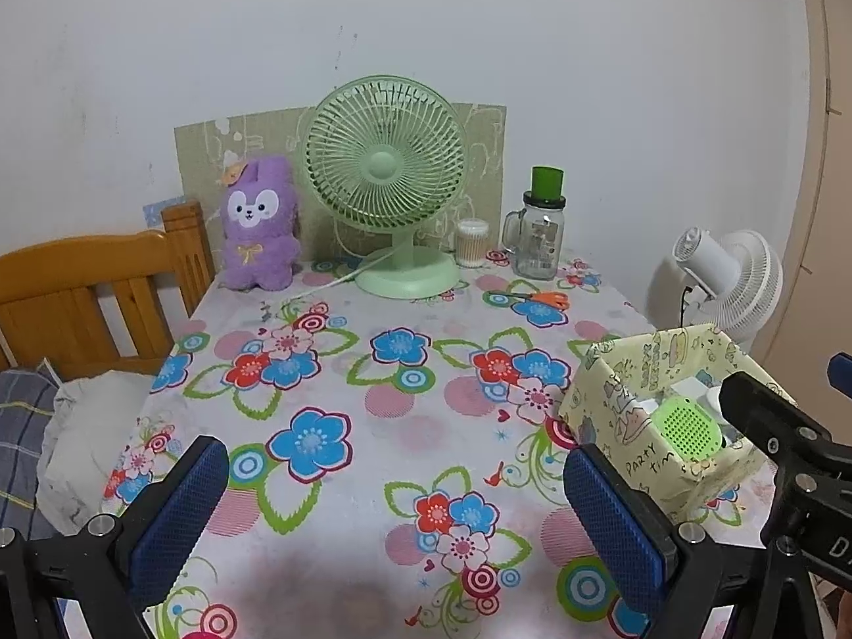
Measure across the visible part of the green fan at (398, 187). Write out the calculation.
Actual span ≈ 19.9 cm
Endpoints: (310, 187), (461, 187)
Span in pixels = 461 - 310 = 151 px
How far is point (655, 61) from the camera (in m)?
0.575
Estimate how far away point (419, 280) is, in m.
0.618
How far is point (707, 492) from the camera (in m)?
0.235
